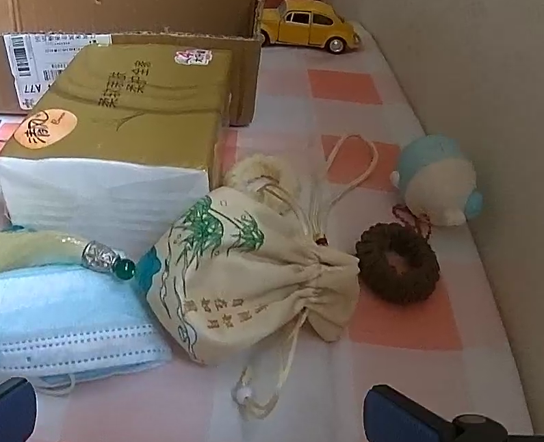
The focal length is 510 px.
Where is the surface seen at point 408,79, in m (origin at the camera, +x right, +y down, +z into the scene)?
(0.119, -0.123, 0.419)

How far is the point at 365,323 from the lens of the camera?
22.2 centimetres

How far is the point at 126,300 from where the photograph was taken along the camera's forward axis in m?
0.190

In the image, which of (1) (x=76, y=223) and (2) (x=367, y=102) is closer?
(1) (x=76, y=223)

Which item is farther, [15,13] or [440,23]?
[15,13]

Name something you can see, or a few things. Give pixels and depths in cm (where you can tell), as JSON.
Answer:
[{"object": "small plush", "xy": [438, 183], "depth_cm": 26.1}, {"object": "yellow toy car", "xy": [308, 25], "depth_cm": 45.6}, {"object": "printed drawstring pouch", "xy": [254, 271], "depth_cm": 18.7}, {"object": "brown hair tie", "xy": [397, 265]}]

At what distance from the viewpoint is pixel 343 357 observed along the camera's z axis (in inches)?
8.13

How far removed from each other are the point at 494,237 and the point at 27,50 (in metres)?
0.307

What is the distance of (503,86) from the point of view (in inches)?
10.30

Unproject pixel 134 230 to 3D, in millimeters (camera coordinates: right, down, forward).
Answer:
(-60, 4, 219)

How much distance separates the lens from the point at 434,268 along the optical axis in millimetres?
237

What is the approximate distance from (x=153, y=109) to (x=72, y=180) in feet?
0.171

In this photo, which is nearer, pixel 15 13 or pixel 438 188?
pixel 438 188

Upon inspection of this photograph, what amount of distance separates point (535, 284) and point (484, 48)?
0.148 metres

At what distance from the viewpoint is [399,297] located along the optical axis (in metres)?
0.228

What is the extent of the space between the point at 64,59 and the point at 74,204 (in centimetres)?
14.4

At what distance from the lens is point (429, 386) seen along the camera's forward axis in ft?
0.654

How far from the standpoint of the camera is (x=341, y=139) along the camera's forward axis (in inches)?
13.42
